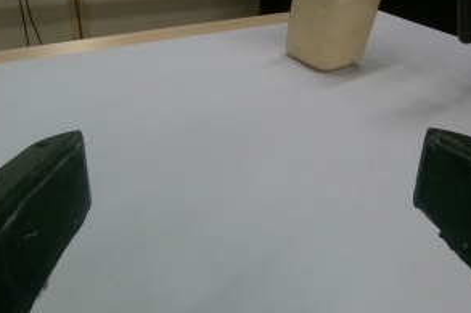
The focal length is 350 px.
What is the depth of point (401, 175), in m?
0.276
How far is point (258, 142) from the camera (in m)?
0.299
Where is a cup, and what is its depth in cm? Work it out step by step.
Pixel: (335, 16)
Edge pixels: (291, 8), (372, 28)
Apparent size = √((372 − 291)² + (28 − 8)²) = 83 px
Real size ≈ 9.9 cm
Distance from the camera = focal length × real size ÷ apparent size = 350 × 9.9 ÷ 83 = 41.7 cm
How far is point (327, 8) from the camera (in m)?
0.386
